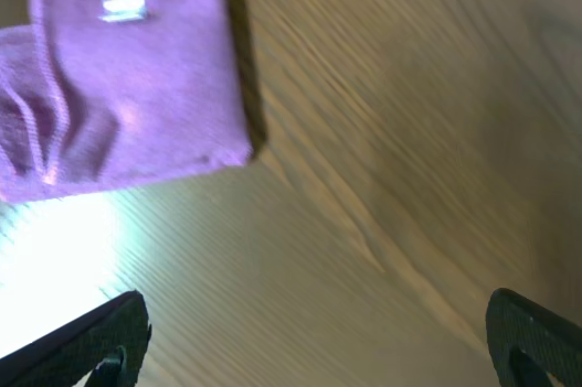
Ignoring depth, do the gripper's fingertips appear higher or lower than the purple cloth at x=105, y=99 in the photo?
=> lower
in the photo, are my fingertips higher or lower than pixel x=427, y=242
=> lower
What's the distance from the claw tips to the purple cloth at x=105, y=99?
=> ~19.7 cm
